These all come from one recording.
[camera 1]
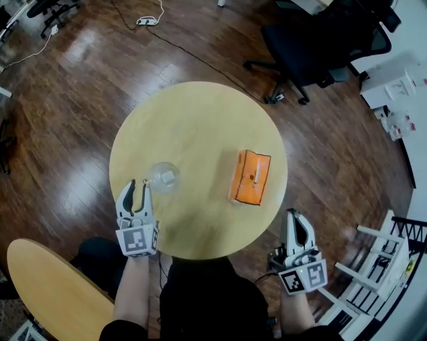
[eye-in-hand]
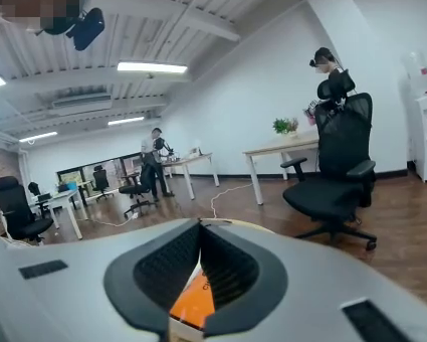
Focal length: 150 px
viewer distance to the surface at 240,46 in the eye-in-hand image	2.21m.
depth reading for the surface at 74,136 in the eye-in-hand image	3.60m.
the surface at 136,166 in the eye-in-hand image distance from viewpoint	5.44m.
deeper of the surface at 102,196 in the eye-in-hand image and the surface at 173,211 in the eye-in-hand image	The surface at 102,196 in the eye-in-hand image.
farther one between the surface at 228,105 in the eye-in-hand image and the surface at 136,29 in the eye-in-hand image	The surface at 228,105 in the eye-in-hand image.
